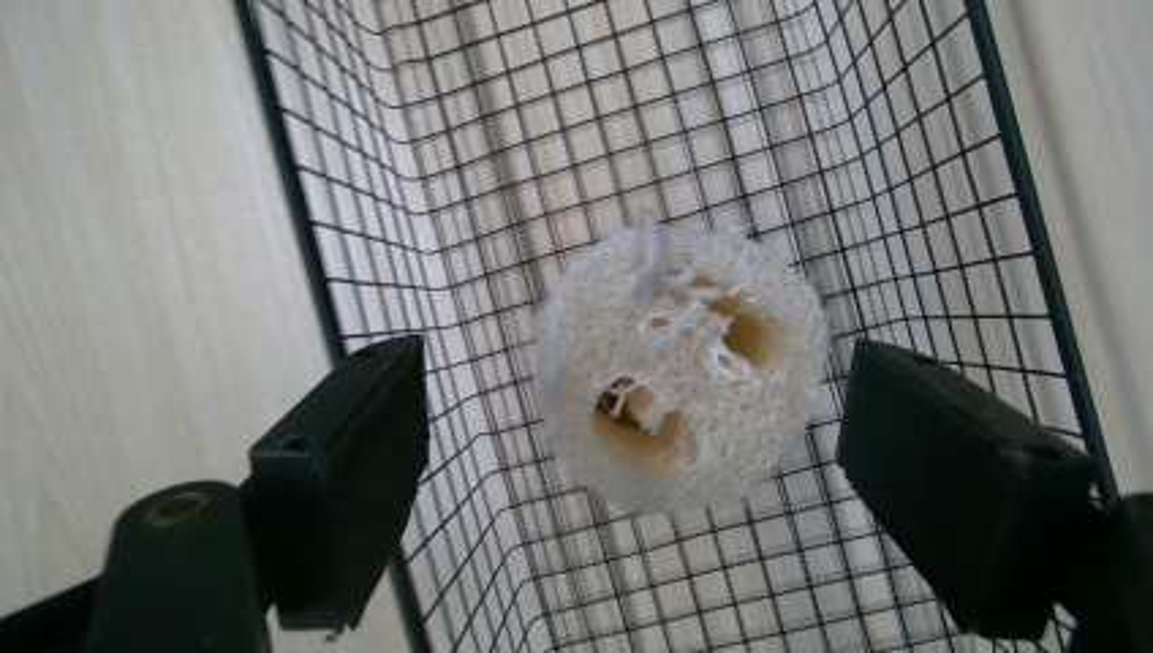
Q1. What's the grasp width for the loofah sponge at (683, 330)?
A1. About 2.0 in.

